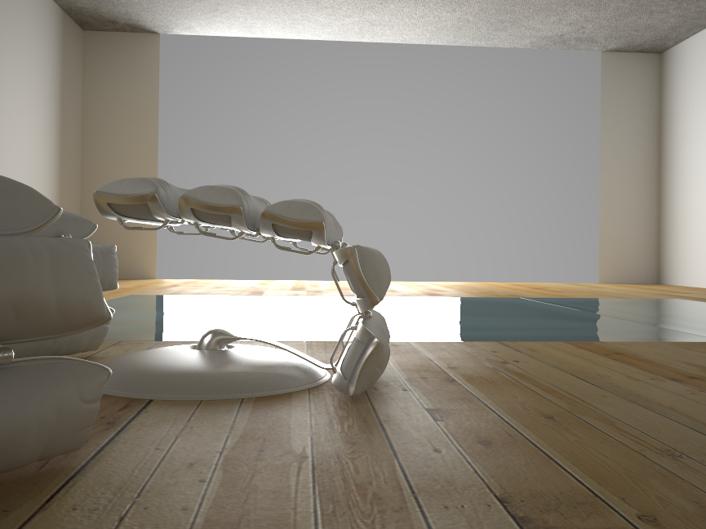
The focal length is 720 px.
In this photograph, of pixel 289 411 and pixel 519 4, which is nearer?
pixel 289 411

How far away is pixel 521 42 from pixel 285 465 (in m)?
7.02

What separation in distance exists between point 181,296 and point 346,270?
3.29m

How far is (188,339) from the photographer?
2359mm

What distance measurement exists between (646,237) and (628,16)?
2.36 meters

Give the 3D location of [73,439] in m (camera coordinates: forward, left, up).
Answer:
(0.95, 0.36, -0.22)

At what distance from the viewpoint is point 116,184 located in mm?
1405

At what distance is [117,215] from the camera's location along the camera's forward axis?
1.45 m

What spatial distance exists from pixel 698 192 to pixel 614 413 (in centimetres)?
627

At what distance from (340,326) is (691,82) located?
5.70m

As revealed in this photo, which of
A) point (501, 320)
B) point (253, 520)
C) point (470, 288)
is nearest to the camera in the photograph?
point (253, 520)

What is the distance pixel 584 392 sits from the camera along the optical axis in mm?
1509

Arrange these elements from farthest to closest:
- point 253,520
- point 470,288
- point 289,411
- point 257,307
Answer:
point 470,288 > point 257,307 > point 289,411 > point 253,520

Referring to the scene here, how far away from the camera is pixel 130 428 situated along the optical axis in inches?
46.1

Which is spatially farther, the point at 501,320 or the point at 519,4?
the point at 519,4

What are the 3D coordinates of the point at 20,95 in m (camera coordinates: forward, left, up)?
(5.66, 2.58, 1.32)

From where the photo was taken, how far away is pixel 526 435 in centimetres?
114

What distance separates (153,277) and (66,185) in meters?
1.19

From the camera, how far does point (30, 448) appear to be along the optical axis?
879 mm

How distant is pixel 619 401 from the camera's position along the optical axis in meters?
1.42

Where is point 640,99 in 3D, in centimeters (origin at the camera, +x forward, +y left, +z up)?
(755, -305, 175)

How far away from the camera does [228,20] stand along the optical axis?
22.2 feet

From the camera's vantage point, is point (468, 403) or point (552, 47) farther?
point (552, 47)
